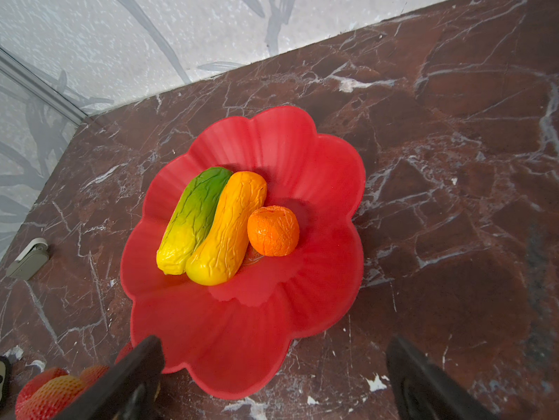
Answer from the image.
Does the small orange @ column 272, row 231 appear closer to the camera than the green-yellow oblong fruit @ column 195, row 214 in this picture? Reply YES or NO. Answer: YES.
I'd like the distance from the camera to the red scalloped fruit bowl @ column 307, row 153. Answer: 9.4 in.
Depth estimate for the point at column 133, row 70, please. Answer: 19.7 in.
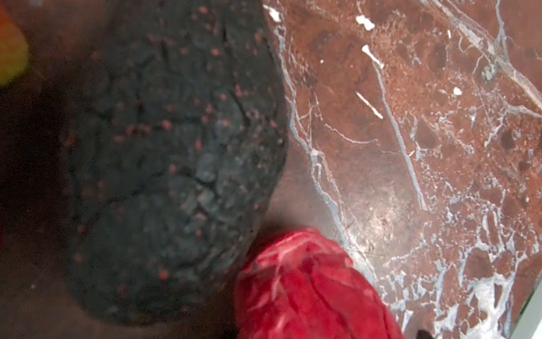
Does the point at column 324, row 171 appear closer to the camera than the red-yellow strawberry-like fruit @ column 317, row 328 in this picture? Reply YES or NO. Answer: NO.
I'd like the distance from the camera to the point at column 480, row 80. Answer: 5.3 in.
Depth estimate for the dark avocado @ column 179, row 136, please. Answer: 2.4 in.
